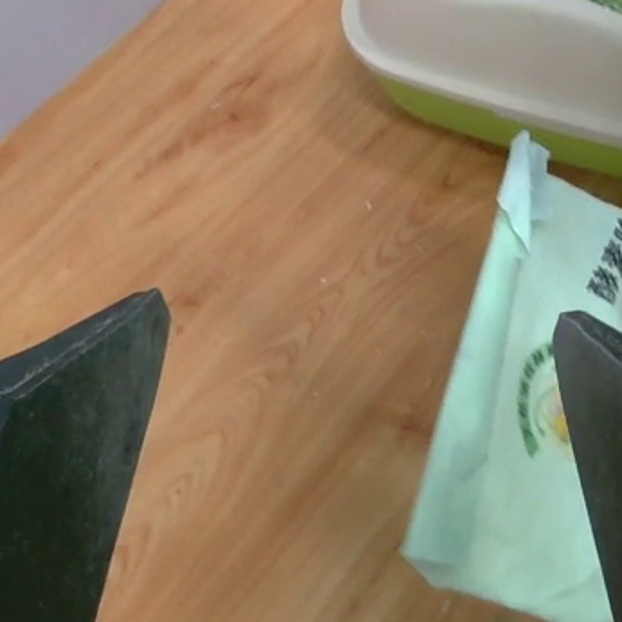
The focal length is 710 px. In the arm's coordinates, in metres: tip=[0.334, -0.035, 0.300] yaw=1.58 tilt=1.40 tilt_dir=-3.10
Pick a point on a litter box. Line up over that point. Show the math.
Litter box: at (487, 58)
Spot straight below the gripper: (452, 518)
Offset right in the image ~ 0.039 m
Offset up in the image ~ 0.240 m
Image right, in the arm's axes = (cos(yaw), sin(yaw)) = (cos(1.58), sin(1.58)) = (-0.009, 1.000)
Image up, in the arm's axes = (-sin(yaw), cos(yaw)) = (-1.000, -0.009)
Move = offset right * image right + offset up * image up = 0.039 * (-0.009, 1.000) + 0.240 * (-1.000, -0.009) = (-0.240, 0.037) m
Goal = tip + move = (0.334, -0.035) + (-0.240, 0.037) = (0.094, 0.002) m
Distance to move = sqrt((-0.240)**2 + 0.037**2) = 0.243 m
Lined up before moving (within 0.02 m)? 0.243 >= 0.02, so no
